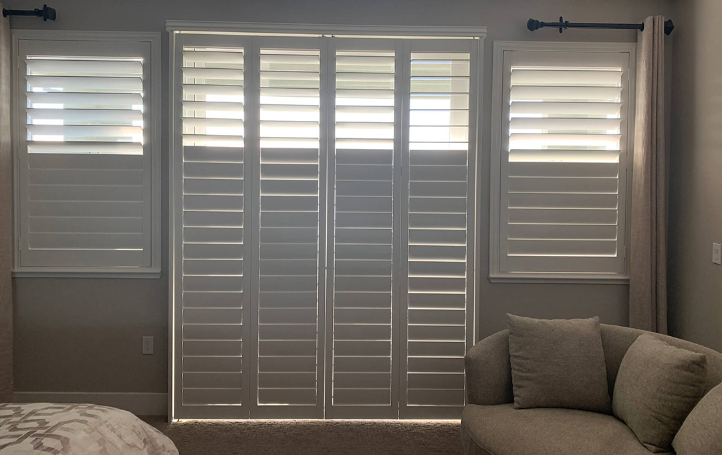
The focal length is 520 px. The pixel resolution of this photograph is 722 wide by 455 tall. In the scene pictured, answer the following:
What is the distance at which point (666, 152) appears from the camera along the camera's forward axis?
3000mm

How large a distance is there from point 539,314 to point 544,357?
0.85m

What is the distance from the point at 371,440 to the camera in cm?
277

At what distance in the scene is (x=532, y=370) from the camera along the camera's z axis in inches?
88.1

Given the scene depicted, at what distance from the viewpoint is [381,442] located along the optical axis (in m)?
2.75

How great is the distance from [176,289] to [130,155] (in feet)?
2.65

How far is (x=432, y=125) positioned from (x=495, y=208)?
1.93 feet

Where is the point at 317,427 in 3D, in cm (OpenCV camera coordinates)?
(-24, 111, 290)

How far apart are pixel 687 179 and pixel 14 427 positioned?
3.19 metres

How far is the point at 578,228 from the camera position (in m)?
2.98

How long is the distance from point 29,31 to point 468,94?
2467 millimetres

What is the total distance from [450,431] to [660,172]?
183 cm

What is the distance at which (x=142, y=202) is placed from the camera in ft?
9.76

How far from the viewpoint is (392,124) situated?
2896 mm

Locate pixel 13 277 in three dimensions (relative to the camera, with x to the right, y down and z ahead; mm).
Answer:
(-1995, 287, 2994)

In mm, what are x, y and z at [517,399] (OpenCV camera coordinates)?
(670, 734, 2232)

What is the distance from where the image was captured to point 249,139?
2.89 meters

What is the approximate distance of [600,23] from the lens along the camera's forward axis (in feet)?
9.57
